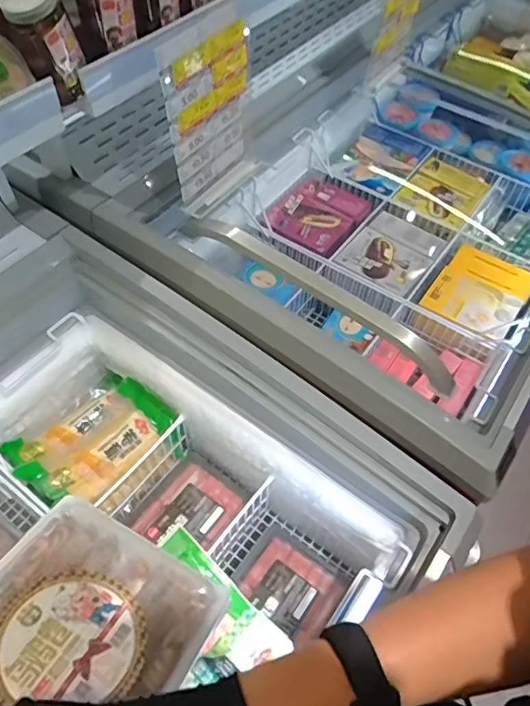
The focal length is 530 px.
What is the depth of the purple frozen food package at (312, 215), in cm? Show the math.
Endpoints: (265, 216), (372, 204)
Actual span ≈ 25.9 cm
Apparent span = √((372 - 265)² + (216 - 204)²) = 108 px
Depth = focal length × actual span / apparent span = 530 × 25.9 / 108 = 127.1 cm
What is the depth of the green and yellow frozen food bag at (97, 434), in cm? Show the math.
Endpoints: (37, 495), (152, 392)
Actual span ≈ 26.7 cm
Apparent span = √((152 - 37)² + (495 - 392)²) = 154 px
Depth = focal length × actual span / apparent span = 530 × 26.7 / 154 = 91.9 cm
